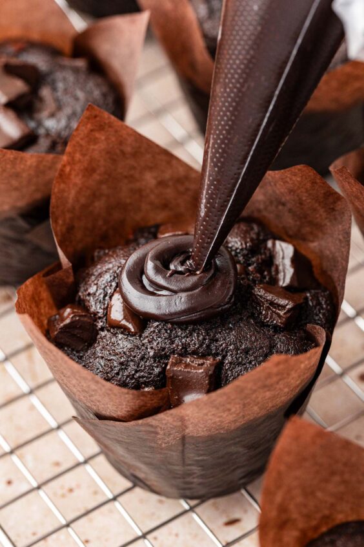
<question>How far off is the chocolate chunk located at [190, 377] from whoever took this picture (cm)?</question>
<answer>27</answer>
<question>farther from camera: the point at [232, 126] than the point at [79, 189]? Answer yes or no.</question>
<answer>no</answer>
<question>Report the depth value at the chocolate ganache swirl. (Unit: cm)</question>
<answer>27</answer>
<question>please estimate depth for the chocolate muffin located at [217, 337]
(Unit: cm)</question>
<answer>28</answer>
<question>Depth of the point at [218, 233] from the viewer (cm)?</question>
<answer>26</answer>
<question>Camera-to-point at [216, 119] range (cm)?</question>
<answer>24</answer>
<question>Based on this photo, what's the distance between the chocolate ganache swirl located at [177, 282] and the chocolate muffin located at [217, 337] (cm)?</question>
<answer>2</answer>
